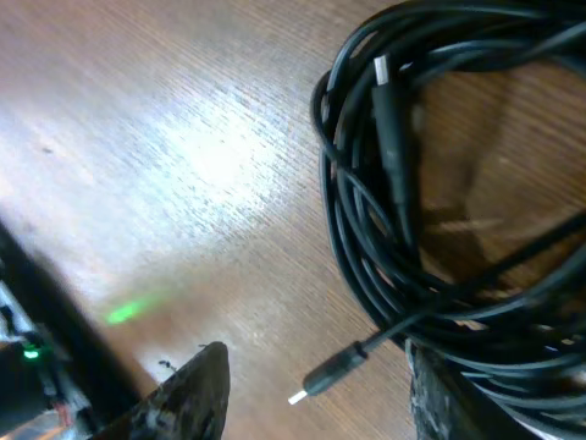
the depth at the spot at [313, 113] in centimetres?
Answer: That's 12.3 cm.
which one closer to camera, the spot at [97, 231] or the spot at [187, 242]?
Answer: Should be the spot at [187, 242].
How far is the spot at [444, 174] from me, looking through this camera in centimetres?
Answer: 11.6 cm from the camera.
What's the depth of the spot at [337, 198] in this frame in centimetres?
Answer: It's roughly 12.7 cm from the lens.
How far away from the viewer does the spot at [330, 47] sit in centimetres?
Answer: 12.9 cm, roughly.
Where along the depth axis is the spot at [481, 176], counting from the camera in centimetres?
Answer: That's 10.9 cm.
